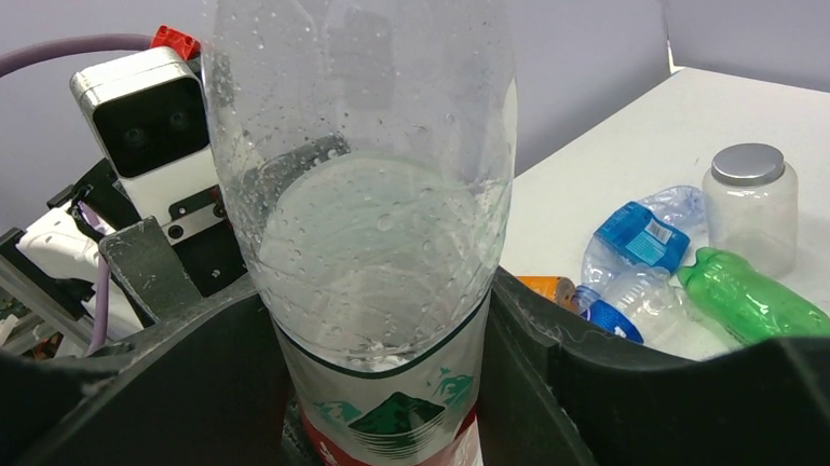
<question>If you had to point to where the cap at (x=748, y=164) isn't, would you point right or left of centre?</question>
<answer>left</answer>
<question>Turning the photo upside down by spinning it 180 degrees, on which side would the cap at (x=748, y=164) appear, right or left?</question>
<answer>left</answer>
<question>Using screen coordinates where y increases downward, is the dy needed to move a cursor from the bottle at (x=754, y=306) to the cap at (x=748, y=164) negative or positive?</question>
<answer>negative</answer>
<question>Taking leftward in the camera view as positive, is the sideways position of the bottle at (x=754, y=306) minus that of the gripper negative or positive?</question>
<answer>negative</answer>
